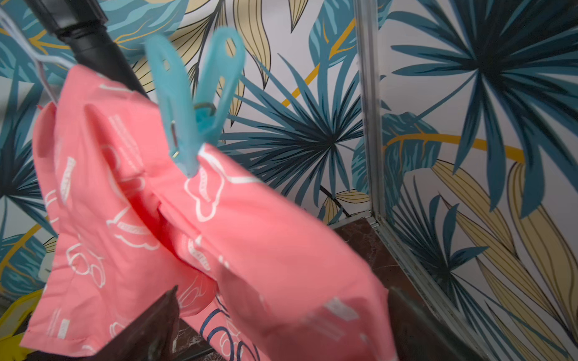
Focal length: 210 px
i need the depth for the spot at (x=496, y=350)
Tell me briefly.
16.8 inches.

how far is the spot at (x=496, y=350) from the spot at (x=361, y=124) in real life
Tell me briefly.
~20.6 inches

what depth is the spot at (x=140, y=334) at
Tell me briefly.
Somewhere near 2.7 inches.

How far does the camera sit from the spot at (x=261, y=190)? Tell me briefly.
3.3 inches, roughly.

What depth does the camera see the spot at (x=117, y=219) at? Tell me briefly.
About 4.7 inches.

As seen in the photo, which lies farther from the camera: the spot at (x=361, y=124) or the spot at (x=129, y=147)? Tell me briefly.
The spot at (x=361, y=124), by depth.

